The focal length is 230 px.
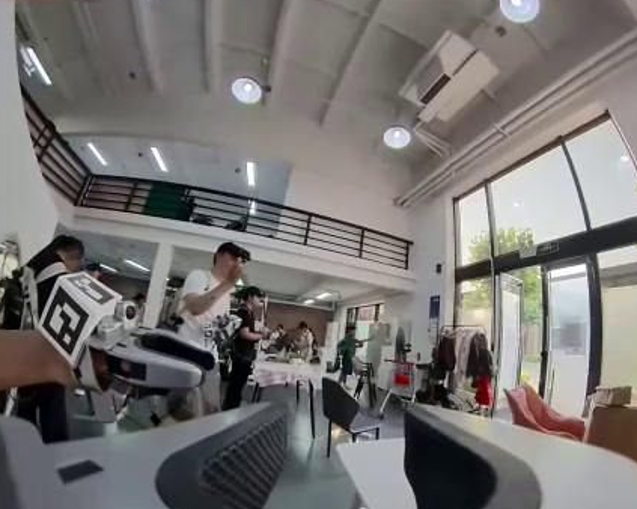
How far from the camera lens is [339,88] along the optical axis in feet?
14.45

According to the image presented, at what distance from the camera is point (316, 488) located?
1210mm

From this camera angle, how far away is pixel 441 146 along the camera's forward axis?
455.5 cm

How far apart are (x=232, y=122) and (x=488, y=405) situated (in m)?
7.66

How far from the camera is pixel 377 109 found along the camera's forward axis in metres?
4.68

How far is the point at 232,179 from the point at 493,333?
25.342 ft

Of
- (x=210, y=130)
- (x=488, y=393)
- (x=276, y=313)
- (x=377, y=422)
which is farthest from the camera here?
(x=276, y=313)

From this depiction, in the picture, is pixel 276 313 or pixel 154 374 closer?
pixel 154 374

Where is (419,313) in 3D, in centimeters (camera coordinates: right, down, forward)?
(225.9, 129.5, 467.0)

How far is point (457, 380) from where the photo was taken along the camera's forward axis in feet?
10.17

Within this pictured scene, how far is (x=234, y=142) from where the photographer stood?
526.7 cm

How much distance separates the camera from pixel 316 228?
5.14m

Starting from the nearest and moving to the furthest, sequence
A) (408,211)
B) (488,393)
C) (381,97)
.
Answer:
(488,393) < (381,97) < (408,211)

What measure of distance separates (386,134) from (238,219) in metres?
3.51

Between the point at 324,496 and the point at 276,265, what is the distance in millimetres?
3882

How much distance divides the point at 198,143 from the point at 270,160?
1.82m

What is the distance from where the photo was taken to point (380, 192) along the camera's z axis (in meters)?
5.82

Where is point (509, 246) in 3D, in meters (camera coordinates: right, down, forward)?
(3.273, -0.264, 3.195)

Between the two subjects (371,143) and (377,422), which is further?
(371,143)

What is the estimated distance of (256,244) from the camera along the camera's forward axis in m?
4.44

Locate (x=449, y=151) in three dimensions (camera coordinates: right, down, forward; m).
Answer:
(2.872, -2.441, 4.580)

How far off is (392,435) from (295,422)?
4.175 feet

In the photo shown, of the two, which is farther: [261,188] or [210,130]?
[261,188]
